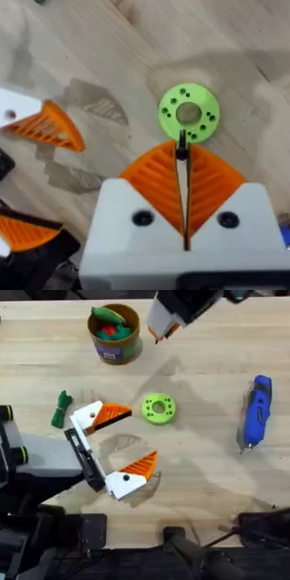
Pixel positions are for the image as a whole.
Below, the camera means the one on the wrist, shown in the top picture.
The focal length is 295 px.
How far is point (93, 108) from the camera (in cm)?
44.7
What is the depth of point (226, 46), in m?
0.41
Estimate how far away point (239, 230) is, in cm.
11.4
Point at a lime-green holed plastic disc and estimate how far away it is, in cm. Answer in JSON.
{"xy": [188, 112], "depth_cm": 43.9}
